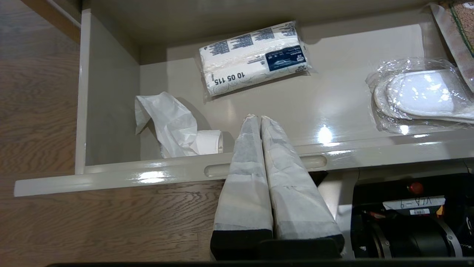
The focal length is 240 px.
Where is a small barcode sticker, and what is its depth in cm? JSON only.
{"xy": [420, 211], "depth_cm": 55.4}
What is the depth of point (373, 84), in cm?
45.6
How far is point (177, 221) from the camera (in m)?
0.861
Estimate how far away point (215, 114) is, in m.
0.481
